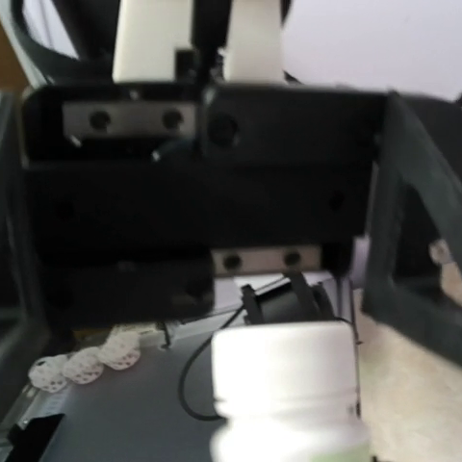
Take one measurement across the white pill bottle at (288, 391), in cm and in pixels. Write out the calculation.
Physical size ≈ 2.4 cm
Opposite edges: (215, 391), (357, 391)
Apparent size = 357 - 215 = 142 px
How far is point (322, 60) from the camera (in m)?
0.612
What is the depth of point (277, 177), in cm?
13.8
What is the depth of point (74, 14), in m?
0.172
